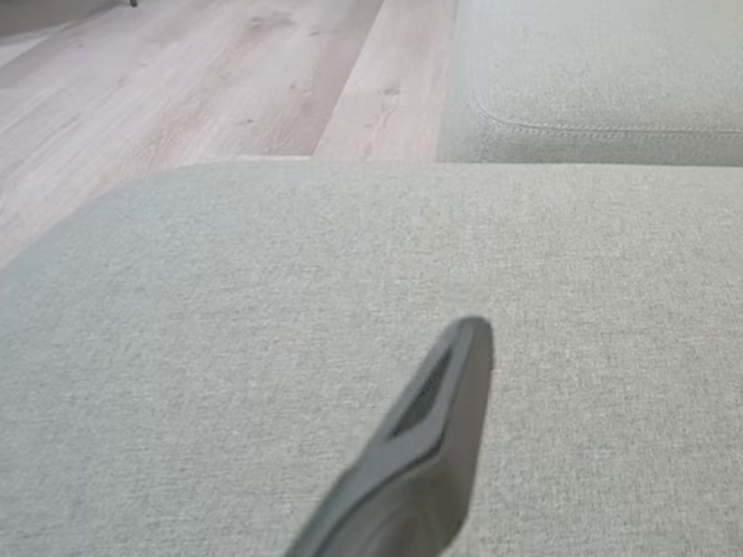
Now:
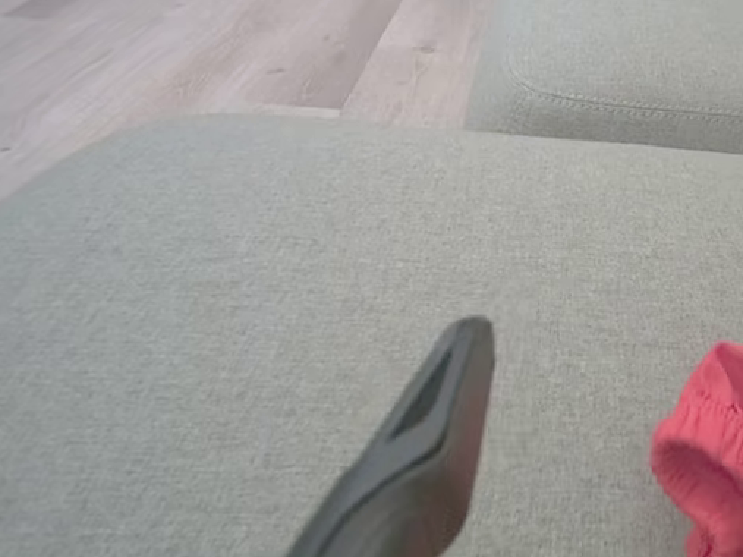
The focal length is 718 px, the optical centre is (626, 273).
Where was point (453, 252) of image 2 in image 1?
[444, 267]
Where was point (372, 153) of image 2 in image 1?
[360, 187]
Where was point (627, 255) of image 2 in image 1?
[599, 259]
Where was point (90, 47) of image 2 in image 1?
[59, 112]
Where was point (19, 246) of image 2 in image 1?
[49, 292]
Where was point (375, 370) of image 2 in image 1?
[386, 370]
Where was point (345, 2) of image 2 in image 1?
[307, 51]
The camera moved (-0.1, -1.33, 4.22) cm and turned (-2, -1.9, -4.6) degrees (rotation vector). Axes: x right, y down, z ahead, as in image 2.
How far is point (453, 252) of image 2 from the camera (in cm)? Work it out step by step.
Match in image 1: (444, 267)
Lens distortion: small
Corrected for the turn = (444, 267) rotated by (2, 1.9, 4.6) degrees = (471, 229)
Parallax in y = 229 − 252 = -23 px
Pixels from centre = 229 − 273 = -44 px
Depth = (focal length × move down − pixels from centre × move ahead) ÷ parallax = (718 × (-1.33) − (-44) × 4.22) ÷ (-23) = (-954.94 − (-185.68)) ÷ (-23) = -769.26 ÷ (-23) = 33.4 cm
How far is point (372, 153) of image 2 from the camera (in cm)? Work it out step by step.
Match in image 1: (360, 187)
Lens distortion: small
Corrected for the turn = (360, 187) rotated by (2, 1.9, 4.6) degrees = (394, 143)
Parallax in x = 394 − 372 = 22 px
Pixels from centre = 394 − 626 = -232 px
Depth = (focal length × move right − pixels from centre × move ahead) ÷ parallax = (718 × (-0.1) − (-232) × 4.22) ÷ 22 = (-71.8 − (-979.04)) ÷ 22 = 907.24 ÷ 22 = 41.2 cm
